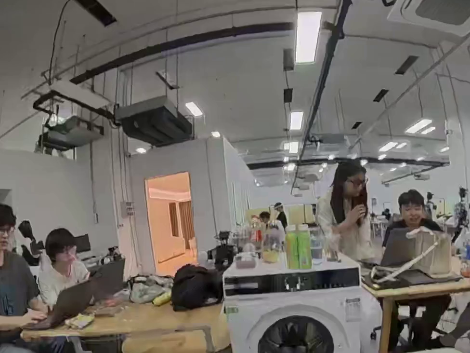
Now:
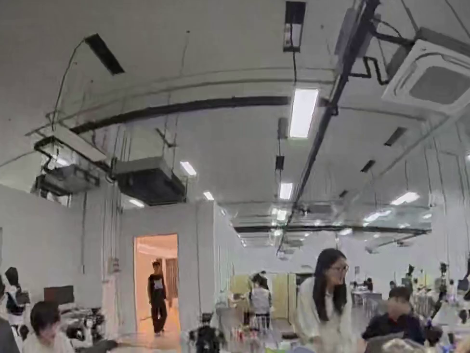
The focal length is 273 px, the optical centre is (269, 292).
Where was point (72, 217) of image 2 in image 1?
[79, 169]
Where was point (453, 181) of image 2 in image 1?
[469, 109]
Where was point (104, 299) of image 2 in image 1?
[120, 243]
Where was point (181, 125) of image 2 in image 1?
[182, 65]
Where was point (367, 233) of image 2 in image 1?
[383, 165]
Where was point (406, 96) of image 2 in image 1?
[412, 16]
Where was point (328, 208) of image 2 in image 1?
[341, 139]
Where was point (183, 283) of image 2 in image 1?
[198, 218]
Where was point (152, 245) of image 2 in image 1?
[164, 189]
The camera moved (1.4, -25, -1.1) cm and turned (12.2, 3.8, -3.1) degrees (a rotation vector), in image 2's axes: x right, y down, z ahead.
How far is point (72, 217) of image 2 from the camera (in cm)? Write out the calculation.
In image 1: (79, 169)
Lens distortion: too large to triangulate
Depth ≈ 496.2 cm
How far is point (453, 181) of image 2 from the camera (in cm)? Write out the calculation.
In image 1: (469, 109)
Lens distortion: too large to triangulate
Depth ≈ 518.1 cm
